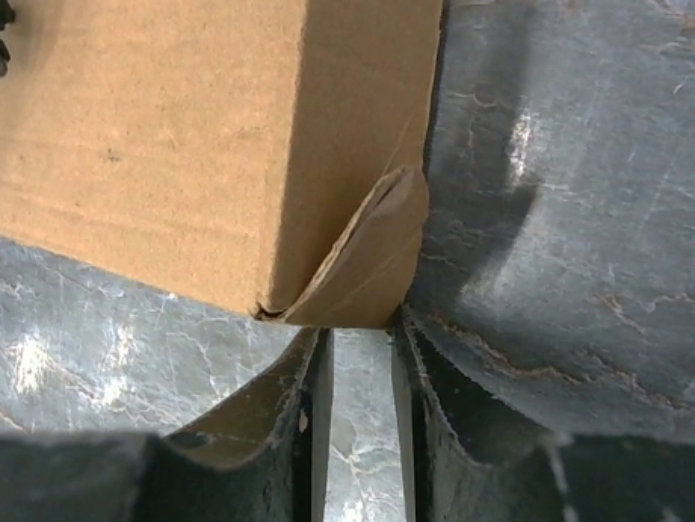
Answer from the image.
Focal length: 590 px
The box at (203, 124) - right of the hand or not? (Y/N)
N
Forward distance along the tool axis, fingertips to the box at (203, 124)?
approx. 1.1 cm
